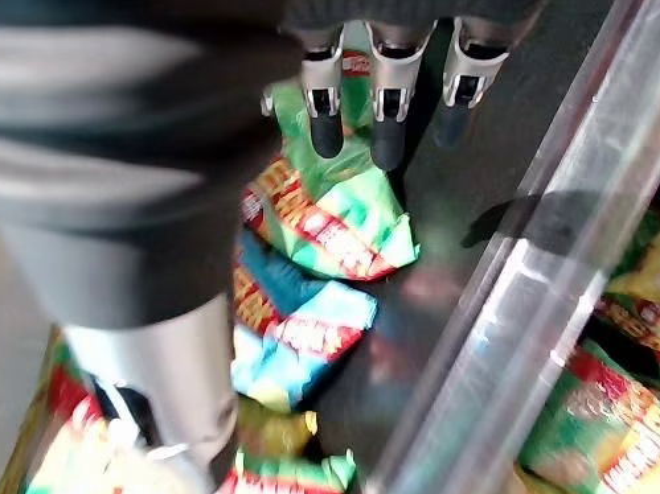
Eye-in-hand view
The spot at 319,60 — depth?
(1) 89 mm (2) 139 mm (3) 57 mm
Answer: (2) 139 mm
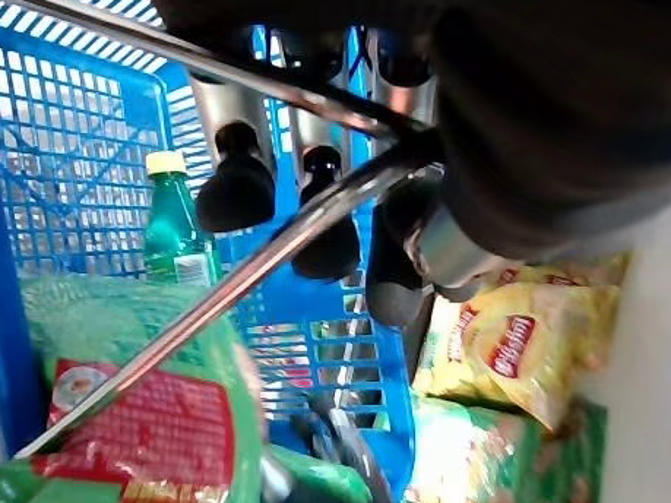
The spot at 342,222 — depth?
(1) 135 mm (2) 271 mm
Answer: (1) 135 mm
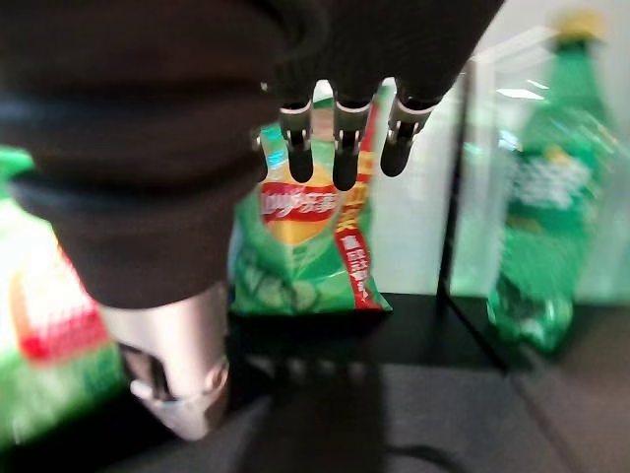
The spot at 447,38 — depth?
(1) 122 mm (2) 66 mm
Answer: (2) 66 mm
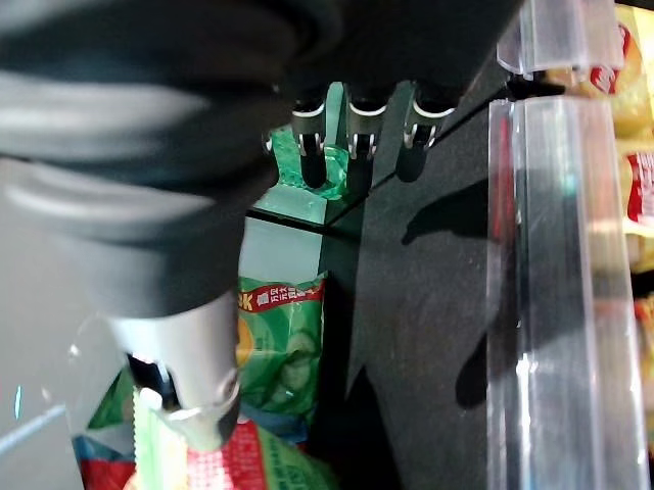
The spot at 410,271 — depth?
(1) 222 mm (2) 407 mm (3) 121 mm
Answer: (1) 222 mm
